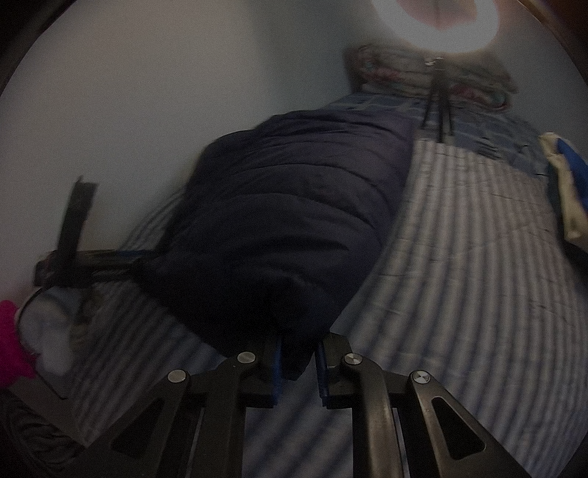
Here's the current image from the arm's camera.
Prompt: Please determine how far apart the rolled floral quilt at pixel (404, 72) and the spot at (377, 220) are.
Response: 37.9 inches.

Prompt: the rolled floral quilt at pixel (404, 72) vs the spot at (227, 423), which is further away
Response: The rolled floral quilt at pixel (404, 72).

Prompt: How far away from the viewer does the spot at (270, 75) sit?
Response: 20.6 inches.

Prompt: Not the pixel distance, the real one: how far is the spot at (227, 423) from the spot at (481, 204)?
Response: 13.1 inches.

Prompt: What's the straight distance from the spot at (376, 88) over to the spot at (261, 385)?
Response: 43.1 inches.

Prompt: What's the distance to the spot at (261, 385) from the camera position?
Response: 2.6 inches.

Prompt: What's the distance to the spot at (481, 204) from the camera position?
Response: 8.6 inches.

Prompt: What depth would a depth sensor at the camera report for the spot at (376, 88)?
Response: 30.0 inches.

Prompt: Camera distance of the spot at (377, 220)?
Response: 5.6 inches.

